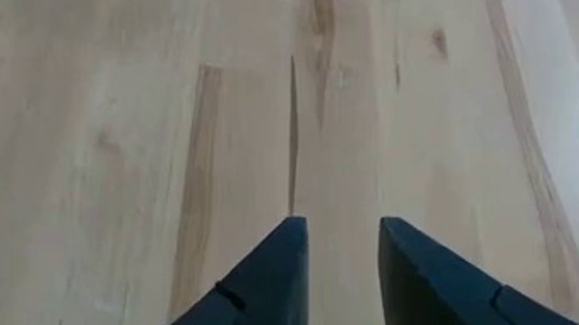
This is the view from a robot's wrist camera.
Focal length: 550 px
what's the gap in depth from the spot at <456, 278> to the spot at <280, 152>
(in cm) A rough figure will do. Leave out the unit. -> 16
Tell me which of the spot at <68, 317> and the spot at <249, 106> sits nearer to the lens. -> spot at <68, 317>
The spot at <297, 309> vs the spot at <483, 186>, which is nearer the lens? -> spot at <297, 309>
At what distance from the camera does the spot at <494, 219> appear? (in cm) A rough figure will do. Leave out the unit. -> 25
